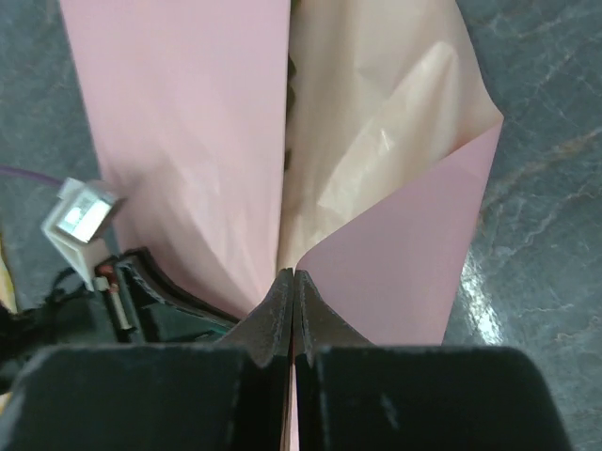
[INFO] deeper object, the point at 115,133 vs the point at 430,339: The point at 115,133
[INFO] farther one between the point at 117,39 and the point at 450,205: The point at 117,39
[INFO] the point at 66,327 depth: 259 millimeters
